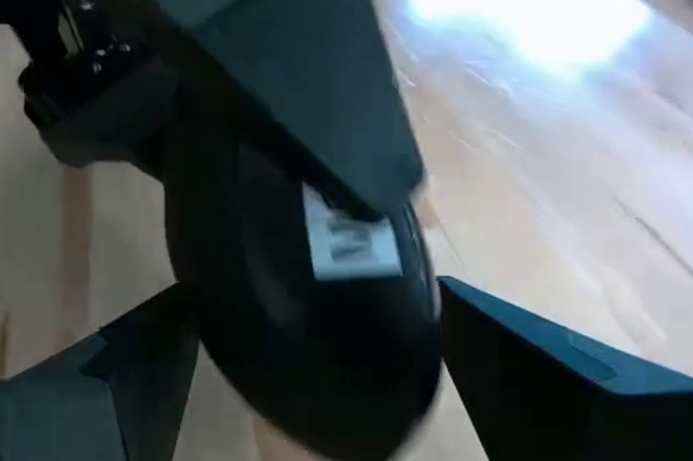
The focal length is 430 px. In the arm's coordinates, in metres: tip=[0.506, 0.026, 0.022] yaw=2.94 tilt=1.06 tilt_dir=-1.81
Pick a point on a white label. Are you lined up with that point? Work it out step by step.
White label: at (351, 240)
Going straight down, the gripper lands at: (328, 297)
Offset right in the picture: about -0.003 m
Offset up in the picture: about -0.015 m (as if seen from straight overhead; perspective puts the point's pixel above the landing spot)
Picture right, in the arm's axes = (cos(yaw), sin(yaw)) = (cos(2.94), sin(2.94)) = (-0.980, 0.200)
Picture up, in the arm's axes = (-sin(yaw), cos(yaw)) = (-0.200, -0.980)
Move = offset right * picture right + offset up * picture up = -0.003 * (-0.980, 0.200) + (-0.015) * (-0.200, -0.980) = (0.006, 0.014) m
New position = tip + move = (0.506, 0.026) + (0.006, 0.014) = (0.512, 0.040) m
Length of the move = sqrt(0.006^2 + 0.014^2) = 0.015 m
Lined up (within 0.02 m)? 0.015 < 0.02, so yes
